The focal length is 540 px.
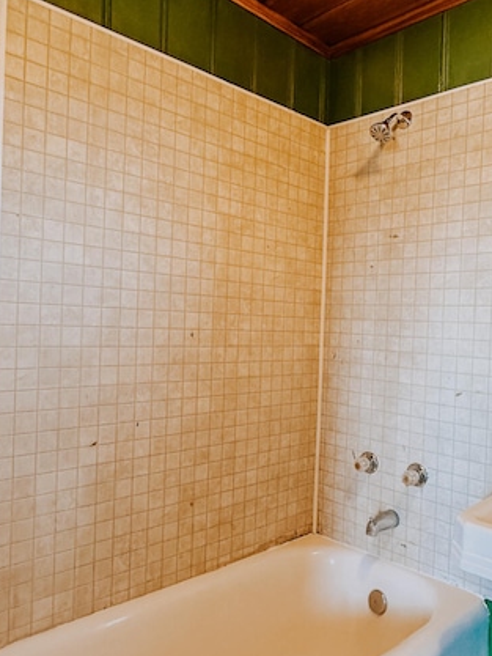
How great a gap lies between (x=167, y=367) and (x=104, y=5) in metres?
1.08

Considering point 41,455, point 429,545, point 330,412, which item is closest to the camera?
point 41,455

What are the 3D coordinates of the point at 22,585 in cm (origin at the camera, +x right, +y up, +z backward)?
(-59, -70, -152)

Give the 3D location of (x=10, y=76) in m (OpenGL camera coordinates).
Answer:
(-0.60, 0.65, -1.46)

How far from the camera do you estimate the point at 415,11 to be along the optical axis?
6.30ft

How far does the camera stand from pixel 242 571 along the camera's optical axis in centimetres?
193

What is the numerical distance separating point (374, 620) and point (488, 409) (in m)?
0.88

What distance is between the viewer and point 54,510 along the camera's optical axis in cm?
156

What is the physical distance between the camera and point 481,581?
5.60ft

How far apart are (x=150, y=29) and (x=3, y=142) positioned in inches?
24.2

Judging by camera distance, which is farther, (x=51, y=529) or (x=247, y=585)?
(x=247, y=585)

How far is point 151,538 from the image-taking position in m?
1.76

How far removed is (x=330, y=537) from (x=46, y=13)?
2.04 meters

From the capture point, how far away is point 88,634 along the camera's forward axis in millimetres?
1568

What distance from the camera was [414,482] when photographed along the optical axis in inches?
73.8

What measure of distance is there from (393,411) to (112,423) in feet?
3.29

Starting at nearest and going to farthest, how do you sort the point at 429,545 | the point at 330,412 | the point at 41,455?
the point at 41,455
the point at 429,545
the point at 330,412

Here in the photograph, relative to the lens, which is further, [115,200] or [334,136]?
[334,136]

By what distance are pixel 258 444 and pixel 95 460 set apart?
2.13 ft

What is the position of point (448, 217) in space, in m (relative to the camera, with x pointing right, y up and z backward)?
(0.72, 0.38, -1.83)

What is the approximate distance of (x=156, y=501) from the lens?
176 centimetres

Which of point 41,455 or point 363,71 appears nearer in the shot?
point 41,455

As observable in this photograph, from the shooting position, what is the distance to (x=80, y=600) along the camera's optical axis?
1.62 metres
